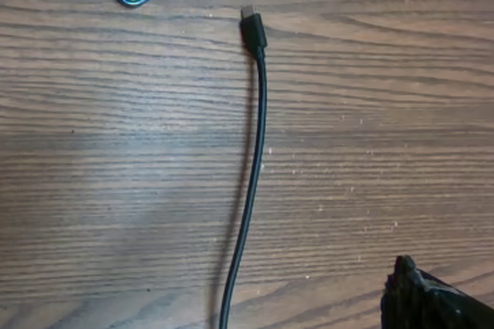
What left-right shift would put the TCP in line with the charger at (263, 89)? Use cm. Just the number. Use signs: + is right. 4.7
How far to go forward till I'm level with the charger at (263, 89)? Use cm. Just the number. 16.8
